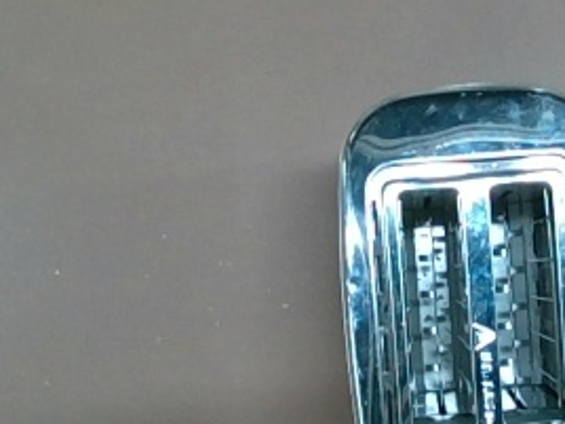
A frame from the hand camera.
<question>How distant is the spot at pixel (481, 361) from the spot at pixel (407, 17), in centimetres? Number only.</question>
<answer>31</answer>
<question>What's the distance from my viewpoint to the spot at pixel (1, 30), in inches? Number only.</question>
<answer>28</answer>
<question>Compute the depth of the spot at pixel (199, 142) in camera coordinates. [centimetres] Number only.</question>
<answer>67</answer>
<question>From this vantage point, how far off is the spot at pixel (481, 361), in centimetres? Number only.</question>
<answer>44</answer>
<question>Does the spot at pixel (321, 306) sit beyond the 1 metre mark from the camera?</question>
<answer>No.</answer>
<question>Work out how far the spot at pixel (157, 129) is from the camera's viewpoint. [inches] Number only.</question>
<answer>27</answer>
